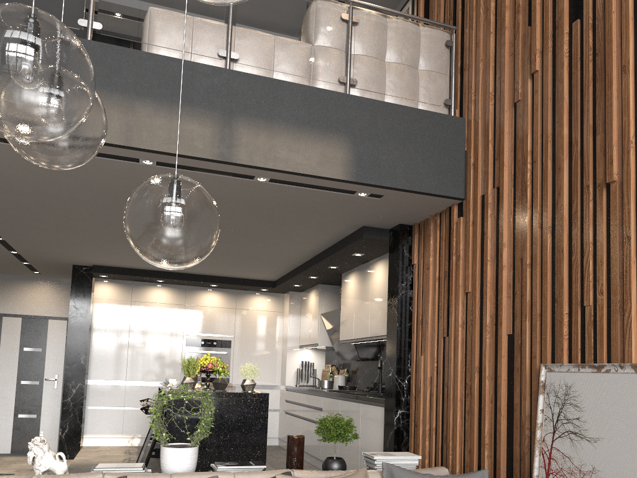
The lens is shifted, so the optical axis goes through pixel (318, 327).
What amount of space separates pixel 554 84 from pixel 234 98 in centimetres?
191

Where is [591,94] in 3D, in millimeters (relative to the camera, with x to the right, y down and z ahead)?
(1434, -1224, 2856)

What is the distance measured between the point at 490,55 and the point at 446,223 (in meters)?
1.16

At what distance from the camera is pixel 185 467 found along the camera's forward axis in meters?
3.06

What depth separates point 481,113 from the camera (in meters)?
3.80

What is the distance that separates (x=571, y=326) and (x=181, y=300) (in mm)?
6008

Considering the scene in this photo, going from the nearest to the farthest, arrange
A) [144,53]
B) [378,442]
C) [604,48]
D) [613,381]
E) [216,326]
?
1. [613,381]
2. [604,48]
3. [144,53]
4. [378,442]
5. [216,326]

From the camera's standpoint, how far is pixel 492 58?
3.71m

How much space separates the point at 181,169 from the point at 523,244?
7.28 feet

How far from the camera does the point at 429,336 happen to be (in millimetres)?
4278

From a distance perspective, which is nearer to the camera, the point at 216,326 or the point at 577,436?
the point at 577,436

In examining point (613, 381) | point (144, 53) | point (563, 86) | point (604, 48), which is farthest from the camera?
point (144, 53)

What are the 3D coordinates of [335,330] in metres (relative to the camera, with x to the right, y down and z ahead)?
(0.22, 0.03, 6.96)

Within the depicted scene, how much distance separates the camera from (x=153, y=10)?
3397 mm

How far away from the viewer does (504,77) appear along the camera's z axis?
3.52 m

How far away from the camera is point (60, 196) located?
4.24m

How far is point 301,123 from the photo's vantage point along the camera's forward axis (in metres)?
3.57

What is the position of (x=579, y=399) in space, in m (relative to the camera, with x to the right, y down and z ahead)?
(1.32, 0.36, 2.74)

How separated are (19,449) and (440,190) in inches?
286

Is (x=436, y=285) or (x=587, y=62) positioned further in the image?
(x=436, y=285)

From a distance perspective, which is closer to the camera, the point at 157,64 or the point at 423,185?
the point at 157,64

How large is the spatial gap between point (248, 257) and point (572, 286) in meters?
4.07

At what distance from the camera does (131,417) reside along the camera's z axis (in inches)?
298
